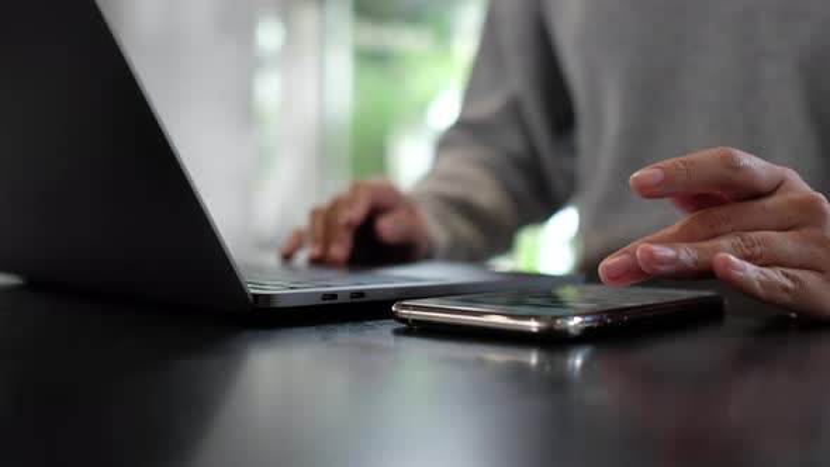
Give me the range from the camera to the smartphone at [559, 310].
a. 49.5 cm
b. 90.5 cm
a
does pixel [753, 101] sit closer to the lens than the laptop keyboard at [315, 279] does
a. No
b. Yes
a
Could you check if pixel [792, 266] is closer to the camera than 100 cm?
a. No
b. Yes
b
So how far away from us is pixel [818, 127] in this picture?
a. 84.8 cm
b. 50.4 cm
a
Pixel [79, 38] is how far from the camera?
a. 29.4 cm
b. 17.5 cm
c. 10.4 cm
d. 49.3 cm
d
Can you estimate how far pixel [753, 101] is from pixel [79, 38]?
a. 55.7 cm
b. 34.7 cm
a
